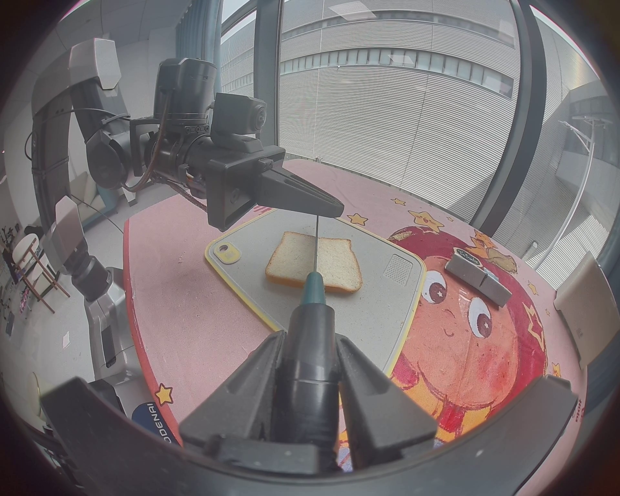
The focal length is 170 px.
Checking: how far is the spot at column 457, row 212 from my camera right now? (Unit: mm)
It's roughly 586 mm from the lens.
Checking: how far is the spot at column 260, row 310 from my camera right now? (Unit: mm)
153 mm, roughly.
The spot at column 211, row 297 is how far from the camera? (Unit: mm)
I'd estimate 161 mm.
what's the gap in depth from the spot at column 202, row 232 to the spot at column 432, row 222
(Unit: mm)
Around 70 mm, I think.
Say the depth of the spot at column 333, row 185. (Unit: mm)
About 392 mm from the camera.
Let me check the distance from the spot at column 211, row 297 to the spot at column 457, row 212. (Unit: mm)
They're about 894 mm apart.
